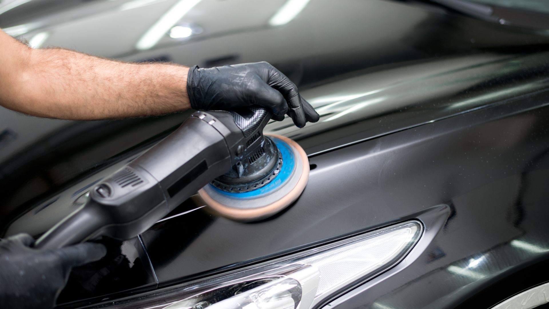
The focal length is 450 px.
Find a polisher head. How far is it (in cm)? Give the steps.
Location: (264, 192)
Edge pixels: (216, 211), (308, 160)
Span in pixels = sqrt((308 - 216)^2 + (211 - 160)^2) = 105 px
Actual span: about 14.6 cm
Depth = focal length * actual span / span in pixels = 450 * 14.6 / 105 = 62.6 cm
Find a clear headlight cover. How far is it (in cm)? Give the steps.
Location: (296, 276)
Edge pixels: (103, 307), (417, 241)
Span in pixels = sqrt((417 - 103)^2 + (307 - 241)^2) = 321 px
Actual span: about 39.9 cm
Depth = focal length * actual span / span in pixels = 450 * 39.9 / 321 = 55.9 cm
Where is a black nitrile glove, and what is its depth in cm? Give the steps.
Location: (248, 91)
Edge pixels: (186, 80), (314, 109)
Span in pixels = sqrt((314 - 186)^2 + (109 - 80)^2) = 131 px
Actual span: about 19.1 cm
Depth = focal length * actual span / span in pixels = 450 * 19.1 / 131 = 65.6 cm
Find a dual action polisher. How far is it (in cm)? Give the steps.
Location: (189, 170)
Edge pixels: (37, 240), (298, 146)
Span in pixels = sqrt((298 - 37)^2 + (240 - 146)^2) = 277 px
Actual span: about 34.6 cm
Depth = focal length * actual span / span in pixels = 450 * 34.6 / 277 = 56.2 cm
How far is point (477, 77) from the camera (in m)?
0.702
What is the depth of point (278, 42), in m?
0.795
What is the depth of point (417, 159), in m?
0.633
